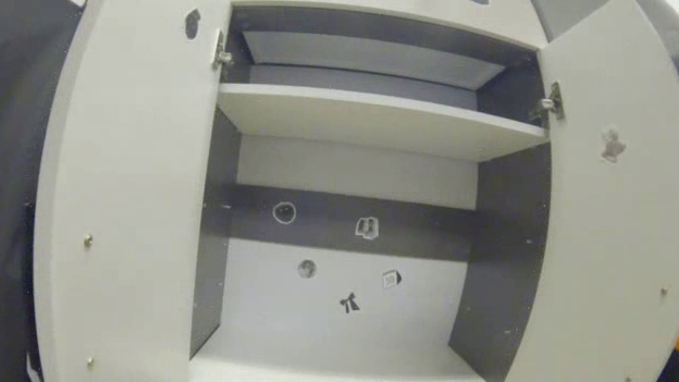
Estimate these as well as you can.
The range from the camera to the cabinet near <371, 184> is 26.2 in.
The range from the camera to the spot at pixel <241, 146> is 24.7 in.
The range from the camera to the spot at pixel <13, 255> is 25.3 in.
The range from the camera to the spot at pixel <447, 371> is 21.1 in.
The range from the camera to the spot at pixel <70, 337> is 5.9 in.
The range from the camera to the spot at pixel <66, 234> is 6.1 in.
